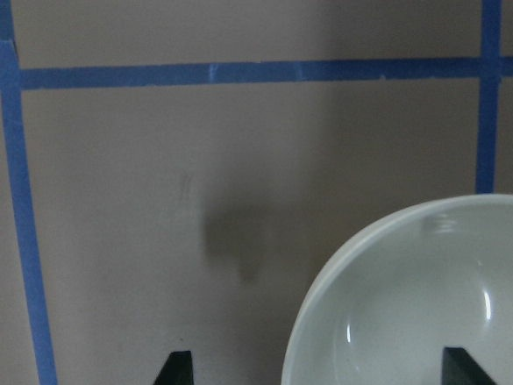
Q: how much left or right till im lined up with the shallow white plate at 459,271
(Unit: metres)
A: Right: 0.080 m.
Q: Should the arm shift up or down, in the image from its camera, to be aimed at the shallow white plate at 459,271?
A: Up.
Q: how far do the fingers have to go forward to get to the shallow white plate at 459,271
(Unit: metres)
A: 0.057 m.
